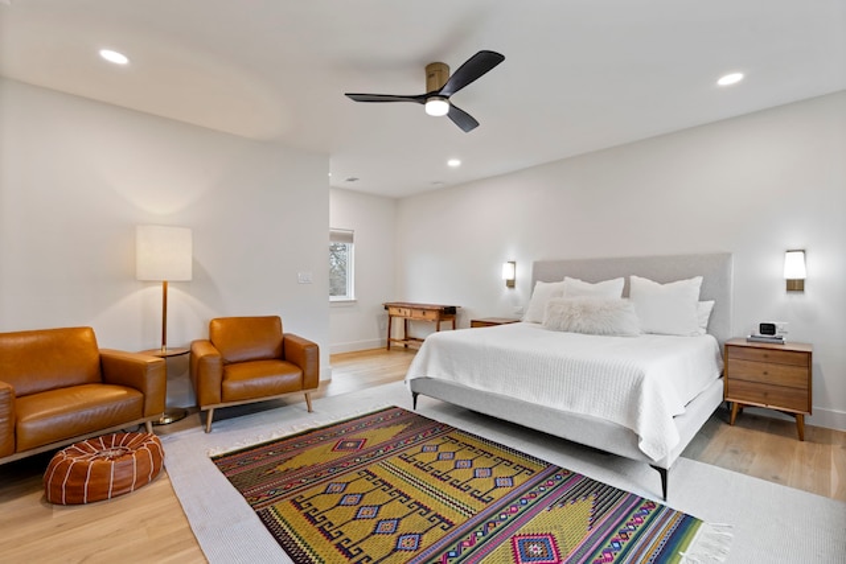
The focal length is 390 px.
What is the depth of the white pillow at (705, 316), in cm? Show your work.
Edges: (709, 300), (700, 334)
Physical size ≈ 32.4 cm
Size in pixels = √((709 - 700)² + (334 - 300)²) = 35 px
Depth = focal length · physical size / size in pixels = 390 · 32.4 / 35 = 361.0 cm
